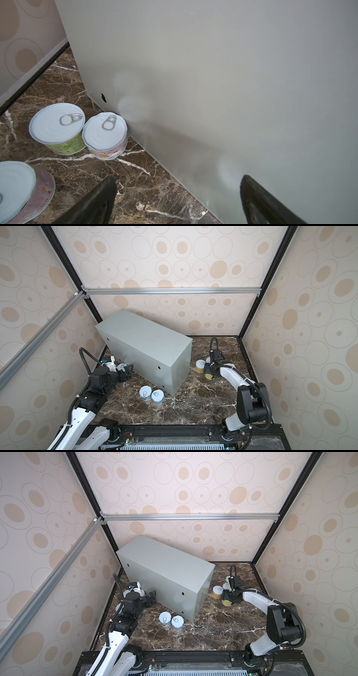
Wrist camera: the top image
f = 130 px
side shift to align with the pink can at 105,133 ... 0.133 meters left
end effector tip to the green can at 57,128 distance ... 0.241 meters
